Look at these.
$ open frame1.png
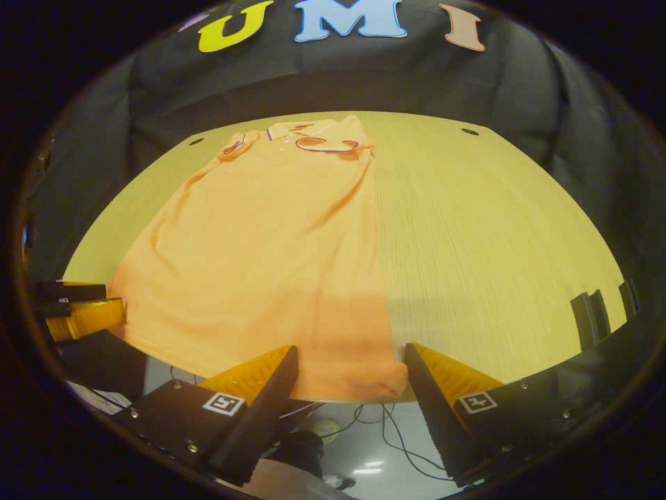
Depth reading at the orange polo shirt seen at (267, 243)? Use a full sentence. The photo places the orange polo shirt seen at (267, 243) at a depth of 211 mm.
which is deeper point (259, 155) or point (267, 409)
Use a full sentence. Out of point (259, 155) and point (267, 409), the one further from the camera is point (259, 155).
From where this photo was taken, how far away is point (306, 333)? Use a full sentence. From the viewpoint of this photo, point (306, 333) is 151 mm away.
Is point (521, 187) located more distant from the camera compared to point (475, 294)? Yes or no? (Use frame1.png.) Yes
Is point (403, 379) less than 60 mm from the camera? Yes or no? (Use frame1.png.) No
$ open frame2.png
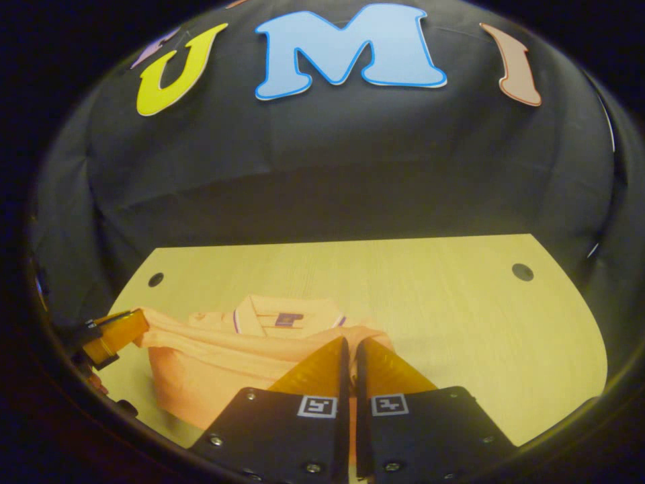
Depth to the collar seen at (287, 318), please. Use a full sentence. Measured from the camera, the collar seen at (287, 318) is 290 mm away.
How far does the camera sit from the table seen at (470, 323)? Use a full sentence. The range from the camera to the table seen at (470, 323) is 236 mm.
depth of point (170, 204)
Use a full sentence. Relative to the camera, point (170, 204) sits at a depth of 455 mm.
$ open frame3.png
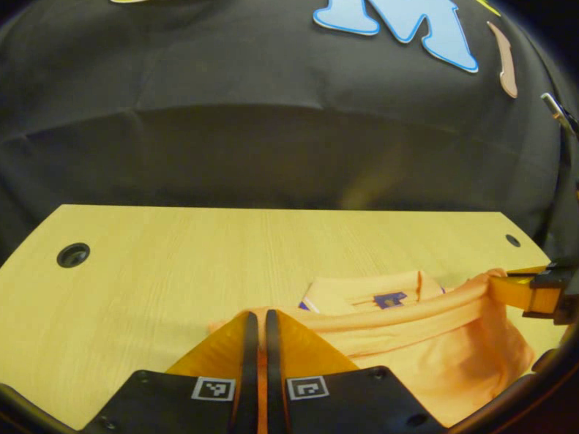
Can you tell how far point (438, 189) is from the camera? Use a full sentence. From the lens, point (438, 189) is about 436 mm away.
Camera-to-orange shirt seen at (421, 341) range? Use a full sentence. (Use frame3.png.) The estimated depth of the orange shirt seen at (421, 341) from the camera is 181 mm.
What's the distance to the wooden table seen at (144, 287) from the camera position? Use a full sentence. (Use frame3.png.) The wooden table seen at (144, 287) appears at a camera distance of 218 mm.
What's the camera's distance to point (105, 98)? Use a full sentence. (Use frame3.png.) Point (105, 98) lies at roughly 256 mm from the camera.
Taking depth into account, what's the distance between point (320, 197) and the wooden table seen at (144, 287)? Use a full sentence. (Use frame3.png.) As the crow flies, point (320, 197) to the wooden table seen at (144, 287) is 325 mm.
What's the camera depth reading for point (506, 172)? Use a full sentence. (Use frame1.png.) Point (506, 172) lies at roughly 293 mm from the camera.
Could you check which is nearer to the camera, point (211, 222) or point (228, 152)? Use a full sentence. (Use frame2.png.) Between point (228, 152) and point (211, 222), the nearer to the camera turns out to be point (228, 152).
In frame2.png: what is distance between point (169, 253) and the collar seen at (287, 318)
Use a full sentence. Taking depth into account, point (169, 253) and the collar seen at (287, 318) are 438 mm apart.
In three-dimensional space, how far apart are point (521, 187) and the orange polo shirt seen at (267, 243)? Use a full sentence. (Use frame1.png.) Taking depth into account, point (521, 187) and the orange polo shirt seen at (267, 243) are 404 mm apart.
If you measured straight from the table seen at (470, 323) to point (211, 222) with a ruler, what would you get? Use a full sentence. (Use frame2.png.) The Euclidean distance from the table seen at (470, 323) to point (211, 222) measures 566 mm.
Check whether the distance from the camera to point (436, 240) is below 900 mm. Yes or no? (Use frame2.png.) Yes
